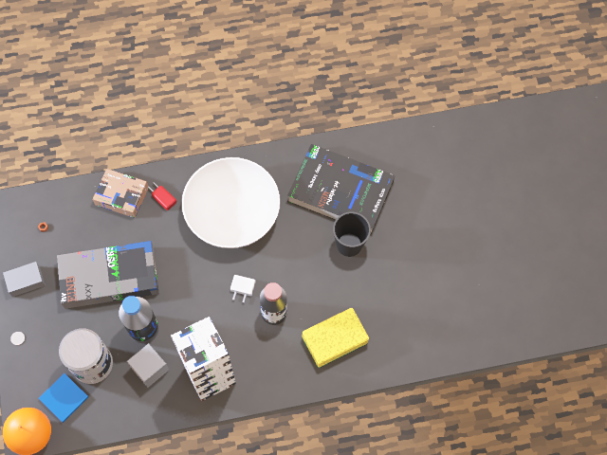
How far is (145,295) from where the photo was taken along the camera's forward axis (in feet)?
5.843

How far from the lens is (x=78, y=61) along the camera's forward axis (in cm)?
301.4

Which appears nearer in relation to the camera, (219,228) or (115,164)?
(219,228)

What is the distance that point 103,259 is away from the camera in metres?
1.774

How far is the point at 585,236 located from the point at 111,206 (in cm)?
90.3

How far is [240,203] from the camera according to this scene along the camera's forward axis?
1852 millimetres

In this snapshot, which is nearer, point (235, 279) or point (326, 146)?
point (235, 279)

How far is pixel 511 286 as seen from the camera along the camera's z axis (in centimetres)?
180.1

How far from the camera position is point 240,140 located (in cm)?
291.9

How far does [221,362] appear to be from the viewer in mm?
1548

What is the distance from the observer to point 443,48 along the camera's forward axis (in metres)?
3.046

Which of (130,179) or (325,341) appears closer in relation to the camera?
(325,341)

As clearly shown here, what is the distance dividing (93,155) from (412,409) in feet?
3.931

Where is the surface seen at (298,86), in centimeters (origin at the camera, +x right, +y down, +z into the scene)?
(-1.6, -43.6, 298.9)

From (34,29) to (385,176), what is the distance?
165.8 cm

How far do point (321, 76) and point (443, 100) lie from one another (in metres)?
0.384

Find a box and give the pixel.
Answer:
(120, 192)

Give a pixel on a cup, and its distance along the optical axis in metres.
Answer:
[351, 233], 1.830 metres

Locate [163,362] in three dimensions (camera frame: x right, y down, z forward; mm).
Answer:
(-245, 237, 1690)
